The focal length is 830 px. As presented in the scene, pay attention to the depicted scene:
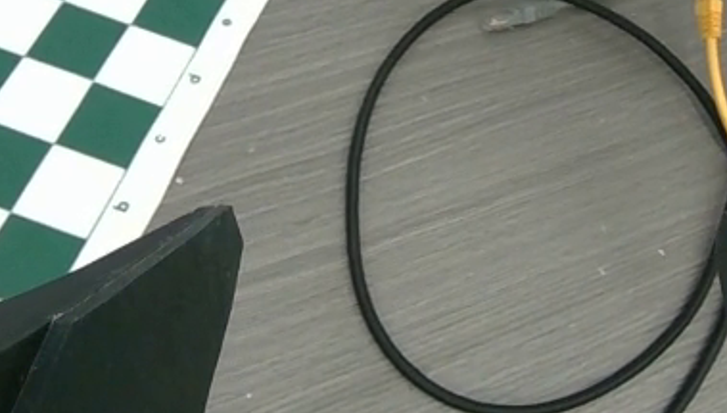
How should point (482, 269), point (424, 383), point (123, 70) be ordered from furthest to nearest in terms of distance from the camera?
point (123, 70), point (482, 269), point (424, 383)

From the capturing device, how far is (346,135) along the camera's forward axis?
427 millimetres

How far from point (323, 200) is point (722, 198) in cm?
21.0

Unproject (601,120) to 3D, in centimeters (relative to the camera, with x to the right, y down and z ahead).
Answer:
(13.0, -4.7, 43.7)

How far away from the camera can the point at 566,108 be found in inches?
17.25

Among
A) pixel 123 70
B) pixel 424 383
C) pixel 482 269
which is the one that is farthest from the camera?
pixel 123 70

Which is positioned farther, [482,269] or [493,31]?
[493,31]

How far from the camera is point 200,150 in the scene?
0.420 meters

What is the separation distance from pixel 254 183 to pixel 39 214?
0.313 ft

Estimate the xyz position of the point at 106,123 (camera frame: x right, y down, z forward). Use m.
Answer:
(-0.122, -0.041, 0.422)

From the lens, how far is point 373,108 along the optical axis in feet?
1.422

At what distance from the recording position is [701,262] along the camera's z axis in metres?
0.409

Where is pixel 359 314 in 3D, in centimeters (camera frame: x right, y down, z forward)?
(0.0, 4.9, 39.3)

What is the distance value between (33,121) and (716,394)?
0.351 metres

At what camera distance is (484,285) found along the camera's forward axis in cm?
40.0

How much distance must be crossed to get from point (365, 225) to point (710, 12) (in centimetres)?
22.0

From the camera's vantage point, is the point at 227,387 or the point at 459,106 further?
the point at 459,106

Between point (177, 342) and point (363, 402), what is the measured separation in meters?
0.260

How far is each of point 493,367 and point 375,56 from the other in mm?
174

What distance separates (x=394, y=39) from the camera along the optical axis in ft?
1.473

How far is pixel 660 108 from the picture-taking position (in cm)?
44.1

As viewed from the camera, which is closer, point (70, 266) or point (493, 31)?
point (70, 266)

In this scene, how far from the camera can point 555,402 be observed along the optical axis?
37.7cm
